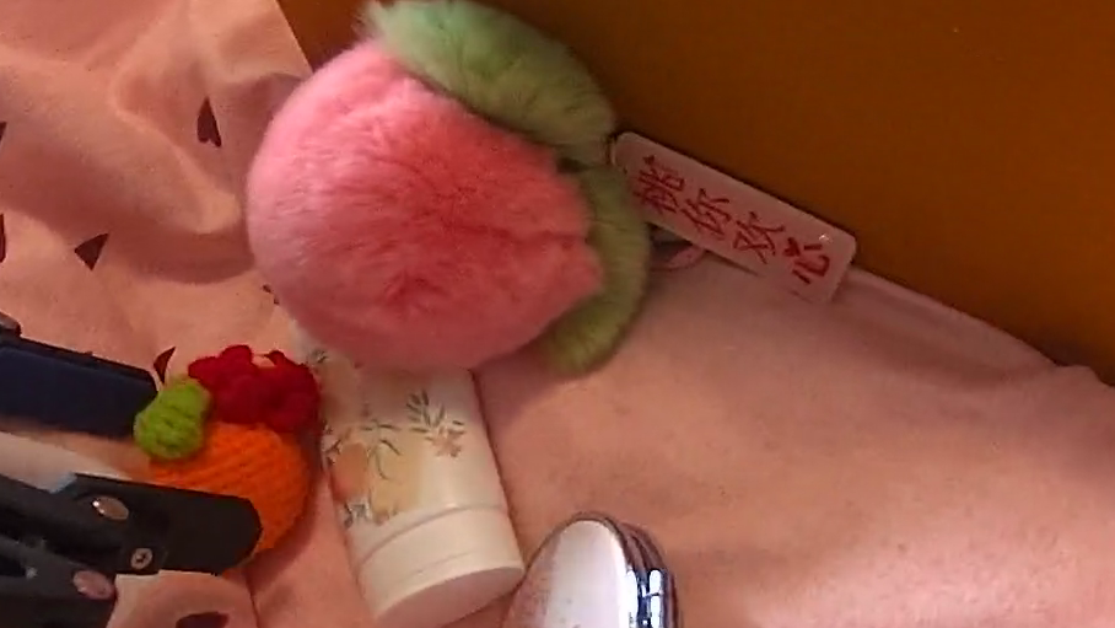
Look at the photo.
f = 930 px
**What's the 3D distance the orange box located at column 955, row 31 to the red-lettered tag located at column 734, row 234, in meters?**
Close to 0.081 m.

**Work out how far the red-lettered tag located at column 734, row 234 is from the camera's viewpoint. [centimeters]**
Roughly 20.5 cm.

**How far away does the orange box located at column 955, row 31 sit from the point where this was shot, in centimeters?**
Looks like 13.2 cm.

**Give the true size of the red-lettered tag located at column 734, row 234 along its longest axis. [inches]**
2.2 in, roughly.

